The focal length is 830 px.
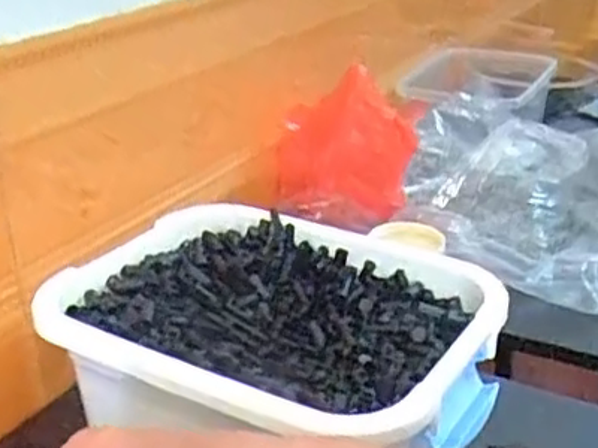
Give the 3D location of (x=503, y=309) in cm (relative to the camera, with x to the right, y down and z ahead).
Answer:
(12.0, 5.1, 48.6)

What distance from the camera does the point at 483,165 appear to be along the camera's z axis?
866 mm

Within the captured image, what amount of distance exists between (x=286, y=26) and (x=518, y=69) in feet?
1.645

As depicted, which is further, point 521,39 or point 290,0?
point 521,39

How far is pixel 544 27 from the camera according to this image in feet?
8.353

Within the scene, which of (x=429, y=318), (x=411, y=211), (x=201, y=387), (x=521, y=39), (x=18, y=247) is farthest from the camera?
(x=521, y=39)

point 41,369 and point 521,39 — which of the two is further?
point 521,39

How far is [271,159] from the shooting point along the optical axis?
79.4 centimetres

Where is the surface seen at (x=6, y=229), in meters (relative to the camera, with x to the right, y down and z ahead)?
(-0.189, 0.003, 0.546)

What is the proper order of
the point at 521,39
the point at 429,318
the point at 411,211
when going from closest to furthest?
the point at 429,318 < the point at 411,211 < the point at 521,39

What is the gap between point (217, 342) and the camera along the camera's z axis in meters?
0.513

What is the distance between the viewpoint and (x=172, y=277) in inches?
21.36

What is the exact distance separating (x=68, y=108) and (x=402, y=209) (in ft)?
1.170

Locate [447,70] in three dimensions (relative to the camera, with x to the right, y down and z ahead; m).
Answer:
(0.208, -0.214, 1.154)

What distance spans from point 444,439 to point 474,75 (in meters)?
0.823

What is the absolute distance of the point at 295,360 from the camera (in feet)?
1.689

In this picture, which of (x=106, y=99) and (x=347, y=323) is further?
(x=106, y=99)

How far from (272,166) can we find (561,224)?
29.3cm

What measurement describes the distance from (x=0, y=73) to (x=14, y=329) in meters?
0.172

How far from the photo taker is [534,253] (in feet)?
2.537

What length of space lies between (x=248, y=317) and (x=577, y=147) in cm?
49.4

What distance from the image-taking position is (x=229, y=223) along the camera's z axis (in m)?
0.601

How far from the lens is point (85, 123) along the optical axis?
0.589 metres
